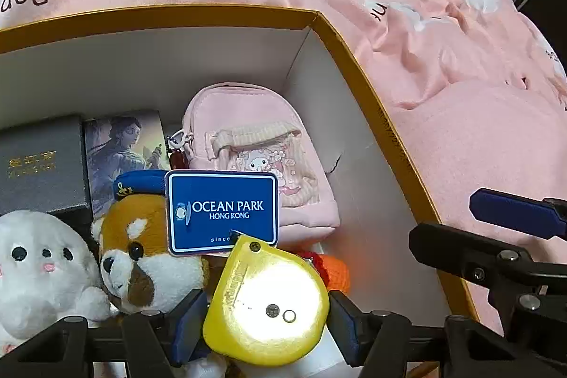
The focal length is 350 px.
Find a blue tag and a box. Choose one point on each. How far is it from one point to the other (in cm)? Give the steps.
Blue tag: pixel (222, 211), depth ≈ 16.7 cm
Box: pixel (366, 87), depth ≈ 18.7 cm
Difference in the image plane ≈ 10.5 cm
Depth difference = 18.7 - 16.7 = 2.0 cm
Total distance = sqrt(difference in the image plane^2 + depth difference^2) = sqrt(10.5^2 + 2.0^2) = 10.7 cm
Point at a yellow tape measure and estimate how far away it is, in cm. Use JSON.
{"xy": [267, 305], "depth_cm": 14.0}
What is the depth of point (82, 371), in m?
0.066
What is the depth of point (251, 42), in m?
0.213
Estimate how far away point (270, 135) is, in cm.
21.7
